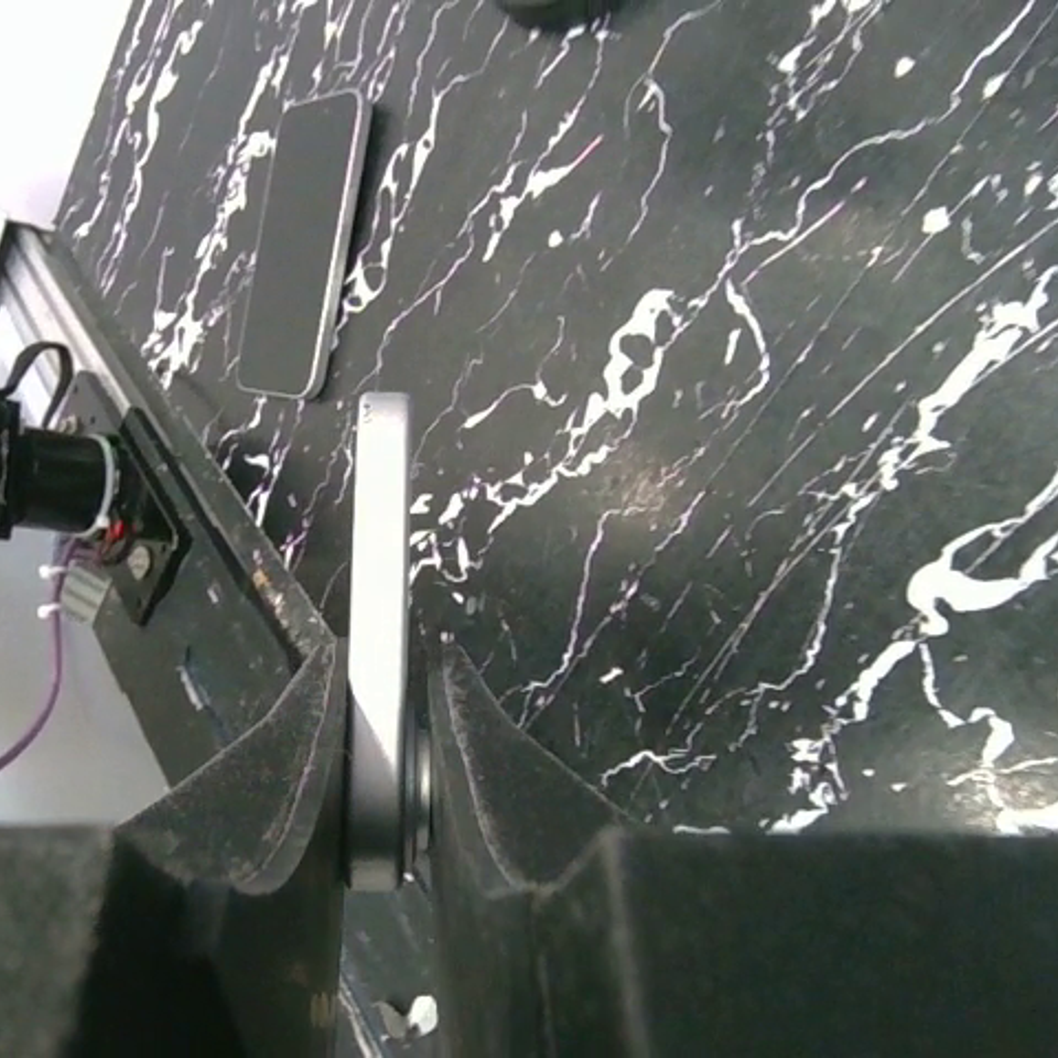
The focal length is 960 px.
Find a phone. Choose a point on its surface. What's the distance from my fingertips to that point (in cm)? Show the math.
Where the fingertips would meet: at (392, 667), depth ≈ 14.9 cm
Phone: at (320, 148), depth ≈ 46.4 cm
Forward = object depth − fingertip depth = 46.4 − 14.9 = 31.5 cm
Right of the fingertips ≈ -3.8 cm
Down from the fingertips ≈ -21.0 cm
Straight-line distance = √(forward² + right² + down²) = √(31.5² + (-3.8)² + (-21.0)²) = 38.0 cm
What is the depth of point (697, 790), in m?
0.29
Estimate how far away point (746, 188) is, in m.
0.30
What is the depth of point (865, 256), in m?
0.27
